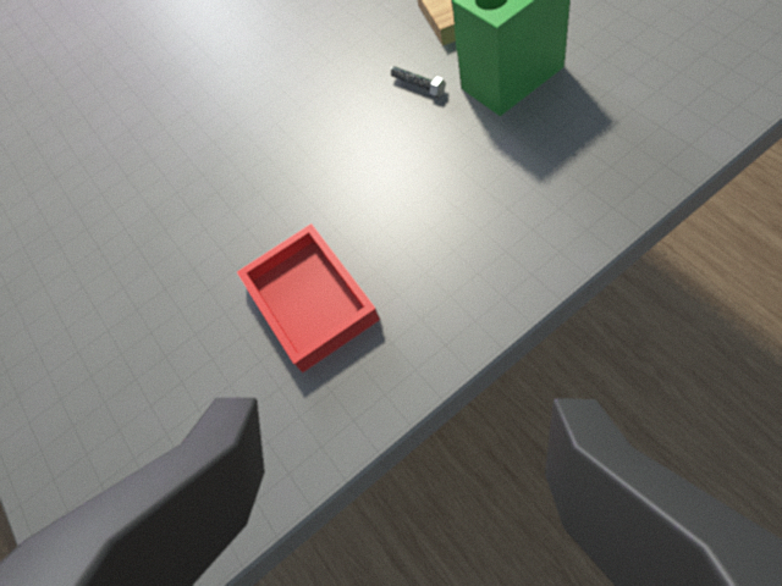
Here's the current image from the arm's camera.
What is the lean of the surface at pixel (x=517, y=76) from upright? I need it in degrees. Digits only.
0
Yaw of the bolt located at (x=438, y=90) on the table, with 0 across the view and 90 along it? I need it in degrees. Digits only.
36
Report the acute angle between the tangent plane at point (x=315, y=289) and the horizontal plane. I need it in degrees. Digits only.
0
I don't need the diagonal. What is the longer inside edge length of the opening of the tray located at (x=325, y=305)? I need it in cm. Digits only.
6.8
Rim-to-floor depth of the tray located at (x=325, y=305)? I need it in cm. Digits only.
1.1
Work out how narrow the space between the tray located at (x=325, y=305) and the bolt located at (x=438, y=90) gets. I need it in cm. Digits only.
13.4
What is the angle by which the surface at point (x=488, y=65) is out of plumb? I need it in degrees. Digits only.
0
